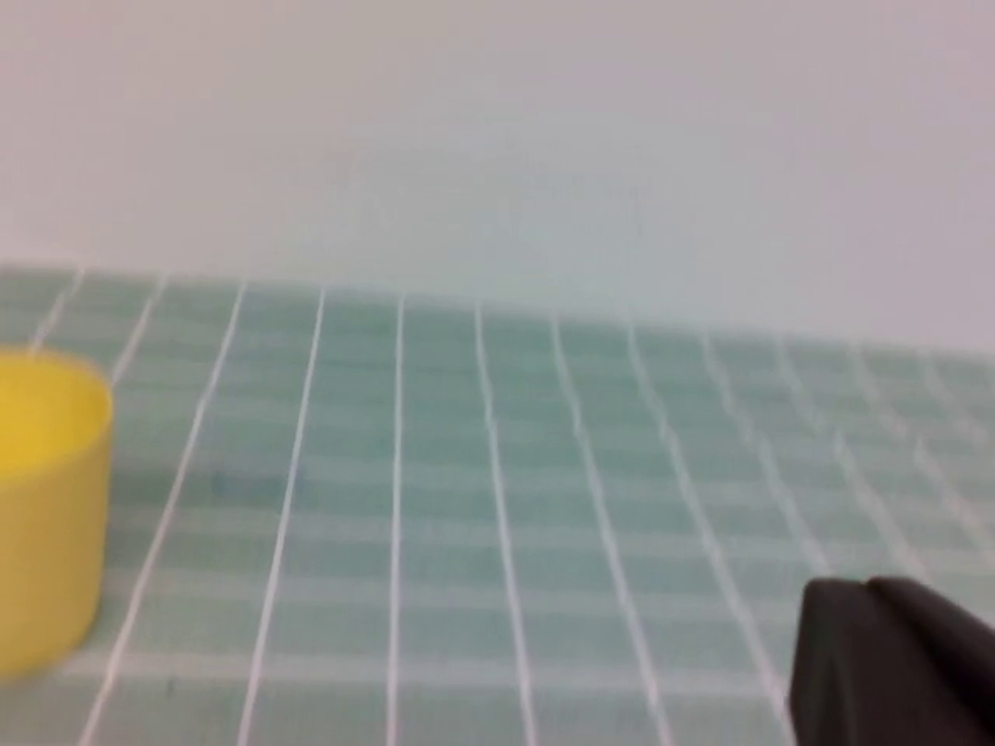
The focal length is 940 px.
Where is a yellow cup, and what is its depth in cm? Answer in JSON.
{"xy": [47, 504], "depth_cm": 28.8}
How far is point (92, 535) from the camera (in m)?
0.316
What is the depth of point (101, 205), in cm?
56.9
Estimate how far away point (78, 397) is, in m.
0.330
